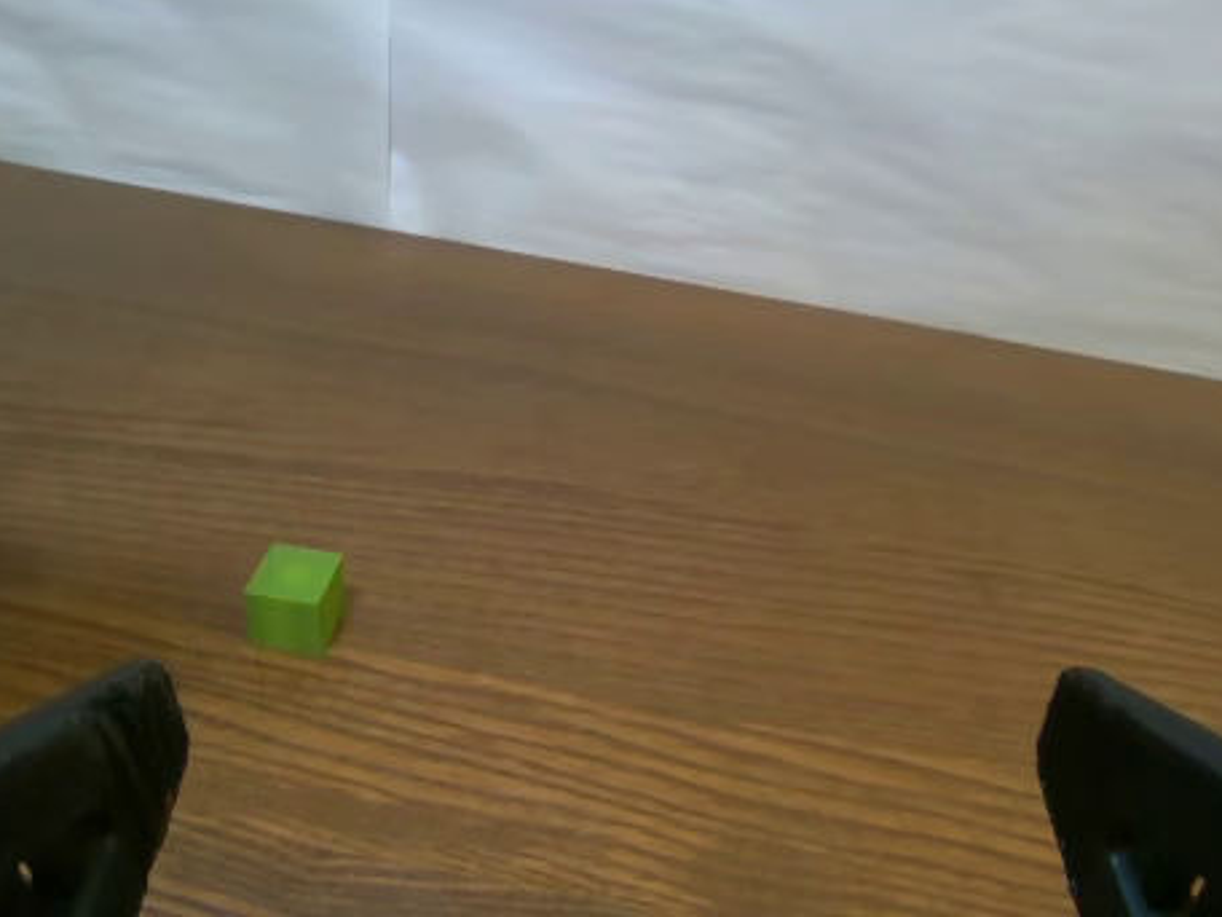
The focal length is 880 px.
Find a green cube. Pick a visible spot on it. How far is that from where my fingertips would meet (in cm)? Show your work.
Where the fingertips would meet: pixel (610, 714), depth ≈ 9.9 cm
Green cube: pixel (296, 596), depth ≈ 30.4 cm
Forward = object depth - fingertip depth = 30.4 - 9.9 = 20.5 cm
Right of the fingertips ≈ -10.8 cm
Down from the fingertips ≈ 2.2 cm
Total distance = √(forward² + right² + down²) = √(20.5² + (-10.8)² + 2.2²) = 23.3 cm
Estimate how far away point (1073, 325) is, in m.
0.625
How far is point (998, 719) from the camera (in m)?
0.331
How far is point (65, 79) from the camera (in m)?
0.613
